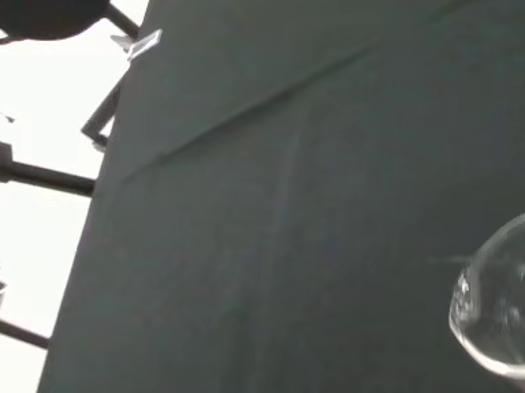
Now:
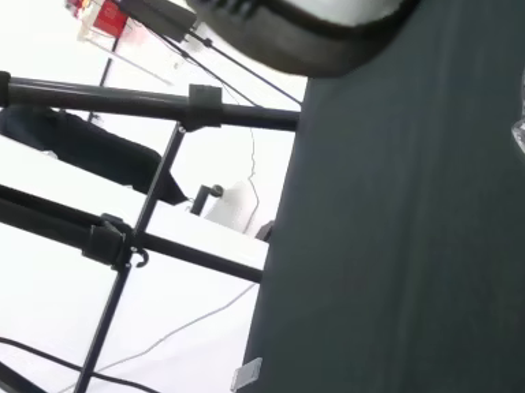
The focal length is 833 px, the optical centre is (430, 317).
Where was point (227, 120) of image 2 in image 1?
[16, 177]
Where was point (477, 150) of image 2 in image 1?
[326, 274]
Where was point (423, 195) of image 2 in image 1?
[265, 302]
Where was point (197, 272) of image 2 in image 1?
out of view
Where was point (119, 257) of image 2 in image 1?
out of view
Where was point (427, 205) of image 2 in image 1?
[270, 313]
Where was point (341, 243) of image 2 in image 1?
[161, 329]
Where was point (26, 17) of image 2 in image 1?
out of view
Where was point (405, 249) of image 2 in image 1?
[245, 350]
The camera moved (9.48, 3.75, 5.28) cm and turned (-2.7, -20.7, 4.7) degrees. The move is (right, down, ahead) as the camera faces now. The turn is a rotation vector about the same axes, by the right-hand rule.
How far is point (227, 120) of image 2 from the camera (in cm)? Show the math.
Match in image 1: (16, 177)
Lens distortion: too large to triangulate
Estimated depth ~ 77.0 cm
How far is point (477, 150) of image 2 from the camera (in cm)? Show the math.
Match in image 1: (326, 274)
Lens distortion: small
Corrected for the turn = (326, 274) rotated by (2.7, 20.7, -4.7) degrees = (626, 229)
Disparity in x = 626 - 477 = 149 px
Pixels from centre = 626 - 430 = 196 px
Depth = (focal length * move right - pixels from centre * move ahead) / disparity = (833 * 9.48 - 196 * 5.28) / 149 = (7896.84 - 1034.88) / 149 = 6861.96 / 149 = 46.1 cm
